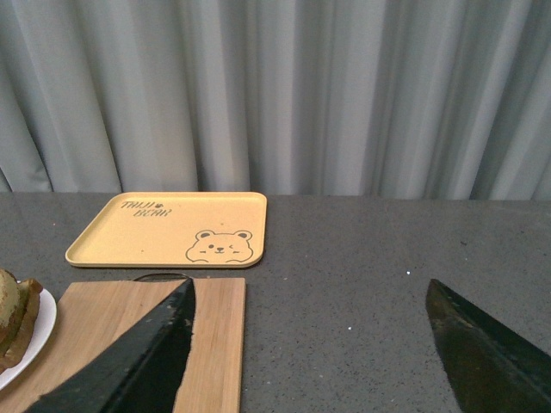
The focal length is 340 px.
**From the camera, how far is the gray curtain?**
65.3 cm.

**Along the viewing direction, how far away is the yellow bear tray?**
60.9 cm.

